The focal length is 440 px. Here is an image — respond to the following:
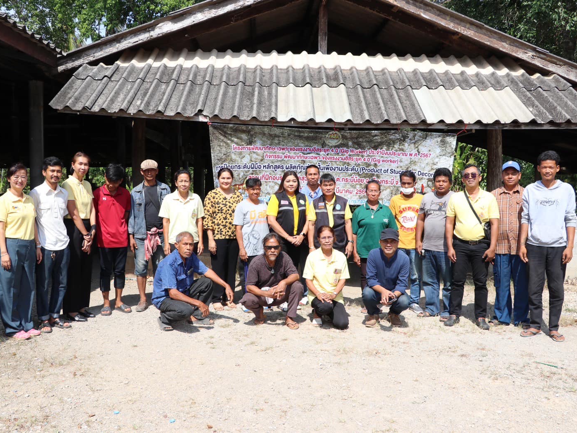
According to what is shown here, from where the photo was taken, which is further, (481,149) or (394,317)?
(481,149)

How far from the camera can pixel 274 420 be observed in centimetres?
287

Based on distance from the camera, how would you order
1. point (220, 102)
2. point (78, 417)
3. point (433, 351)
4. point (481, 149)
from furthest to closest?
1. point (481, 149)
2. point (220, 102)
3. point (433, 351)
4. point (78, 417)

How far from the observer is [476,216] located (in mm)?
4741

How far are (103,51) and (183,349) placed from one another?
4.62 m

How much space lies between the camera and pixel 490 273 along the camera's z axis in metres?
7.06

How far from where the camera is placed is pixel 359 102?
621cm

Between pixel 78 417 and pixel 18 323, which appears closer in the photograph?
pixel 78 417

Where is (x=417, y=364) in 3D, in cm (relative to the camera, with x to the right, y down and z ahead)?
(109, 126, 382)

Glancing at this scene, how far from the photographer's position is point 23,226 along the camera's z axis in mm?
4123

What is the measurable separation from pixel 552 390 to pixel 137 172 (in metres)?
5.88

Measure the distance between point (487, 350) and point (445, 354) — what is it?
0.44m

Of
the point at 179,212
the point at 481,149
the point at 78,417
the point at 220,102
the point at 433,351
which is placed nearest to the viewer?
the point at 78,417

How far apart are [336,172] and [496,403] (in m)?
3.83

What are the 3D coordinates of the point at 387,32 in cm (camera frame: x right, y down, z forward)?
(169, -315, 768)

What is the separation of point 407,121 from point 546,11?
30.8 feet

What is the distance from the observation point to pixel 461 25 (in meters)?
6.75

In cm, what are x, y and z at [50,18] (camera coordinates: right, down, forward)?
(-1148, -957, 2114)

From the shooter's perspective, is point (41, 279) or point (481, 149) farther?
point (481, 149)

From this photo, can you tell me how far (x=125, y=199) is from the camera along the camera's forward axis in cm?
509

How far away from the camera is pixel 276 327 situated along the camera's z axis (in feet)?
15.5

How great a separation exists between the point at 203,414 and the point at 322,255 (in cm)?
223

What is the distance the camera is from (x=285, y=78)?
672 centimetres
